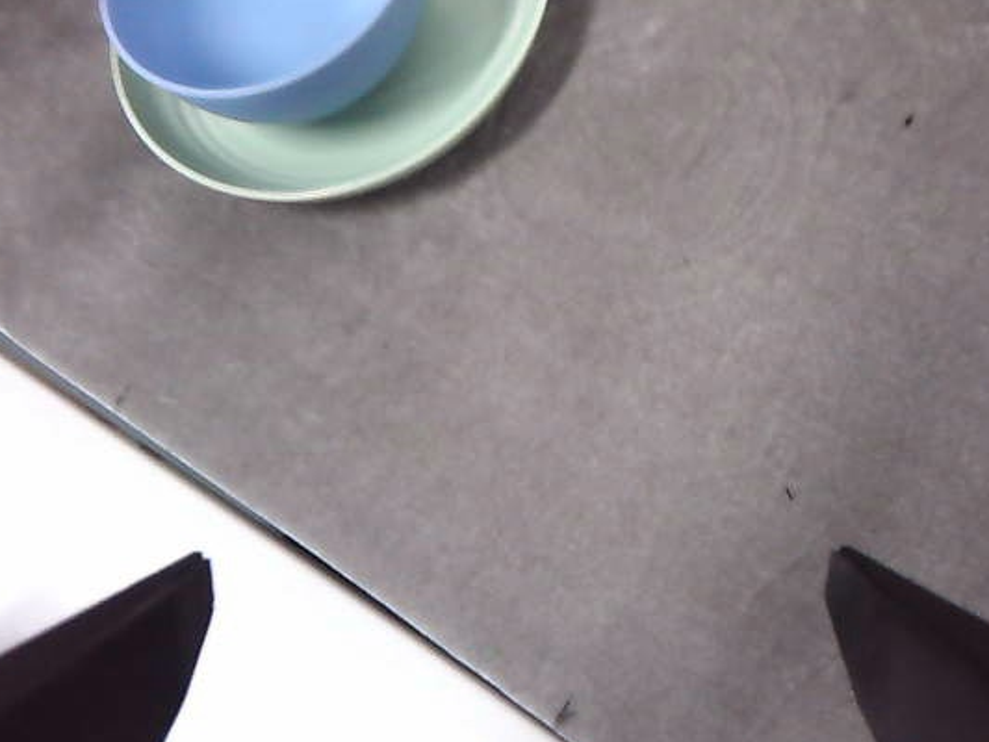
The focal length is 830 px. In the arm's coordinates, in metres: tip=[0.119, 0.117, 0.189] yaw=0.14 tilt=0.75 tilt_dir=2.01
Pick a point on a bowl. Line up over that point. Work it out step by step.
Bowl: pixel (264, 19)
Spot straight below the gripper: (653, 630)
Error right in the image ≈ -0.162 m
Error up in the image ≈ 0.266 m
Image right, in the arm's axes = (cos(yaw), sin(yaw)) = (cos(0.14), sin(0.14)) = (0.990, 0.140)
Image up, in the arm's axes = (-sin(yaw), cos(yaw)) = (-0.140, 0.990)
Move = error right · image right + error up · image up = -0.162 · (0.990, 0.140) + 0.266 · (-0.140, 0.990) = (-0.198, 0.241) m
Goal = tip + move = (0.119, 0.117) + (-0.198, 0.241) = (-0.079, 0.358) m
Distance to move = √((-0.198)² + 0.241²) = 0.312 m
Lined up before moving (within 0.02 m)? 0.312 ≥ 0.02, so no
